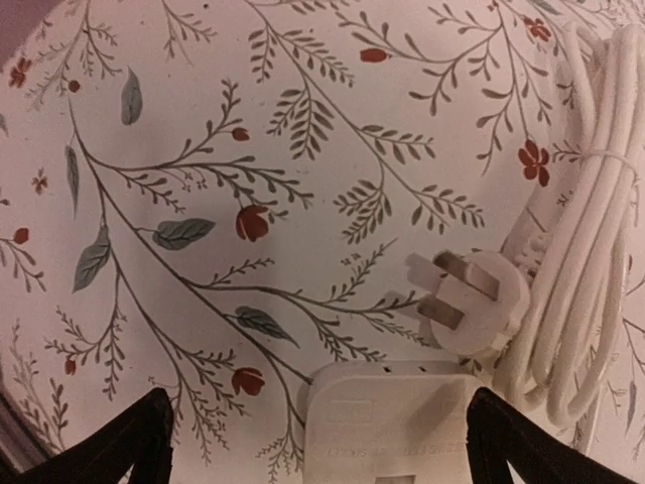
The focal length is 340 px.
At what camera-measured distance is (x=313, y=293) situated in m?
0.116

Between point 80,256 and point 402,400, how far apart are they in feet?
0.428

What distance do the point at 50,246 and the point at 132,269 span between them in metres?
0.043

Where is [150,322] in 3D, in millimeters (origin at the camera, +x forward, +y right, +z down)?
(114, -62, 31)

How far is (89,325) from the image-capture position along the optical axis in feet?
0.369

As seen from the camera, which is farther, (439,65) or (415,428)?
(439,65)

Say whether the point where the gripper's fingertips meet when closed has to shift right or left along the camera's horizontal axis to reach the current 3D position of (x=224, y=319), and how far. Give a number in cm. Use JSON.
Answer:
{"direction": "left", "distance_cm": 3.3}

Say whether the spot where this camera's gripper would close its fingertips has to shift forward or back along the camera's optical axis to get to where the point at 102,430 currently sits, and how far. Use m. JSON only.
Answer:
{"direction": "back", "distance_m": 0.028}

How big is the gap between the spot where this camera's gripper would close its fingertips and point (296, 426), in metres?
0.028

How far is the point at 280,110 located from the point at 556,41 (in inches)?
5.72

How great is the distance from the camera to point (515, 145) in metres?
0.122

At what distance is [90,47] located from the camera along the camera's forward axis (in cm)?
11.9

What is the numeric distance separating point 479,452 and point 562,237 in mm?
72

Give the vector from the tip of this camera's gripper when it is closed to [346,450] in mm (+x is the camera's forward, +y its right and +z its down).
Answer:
(7, 9, 18)

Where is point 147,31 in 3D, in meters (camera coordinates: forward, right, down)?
(0.120, -0.075, -0.090)

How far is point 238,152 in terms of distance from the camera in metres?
0.118

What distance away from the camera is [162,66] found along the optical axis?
11.9 centimetres

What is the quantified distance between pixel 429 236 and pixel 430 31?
88 millimetres

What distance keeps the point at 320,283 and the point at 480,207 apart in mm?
66

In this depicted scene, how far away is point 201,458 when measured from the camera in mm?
111

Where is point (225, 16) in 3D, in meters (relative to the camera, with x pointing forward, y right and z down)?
(0.121, -0.040, -0.093)

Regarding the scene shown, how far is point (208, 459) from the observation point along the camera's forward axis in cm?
11.1

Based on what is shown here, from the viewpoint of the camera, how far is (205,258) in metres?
0.116
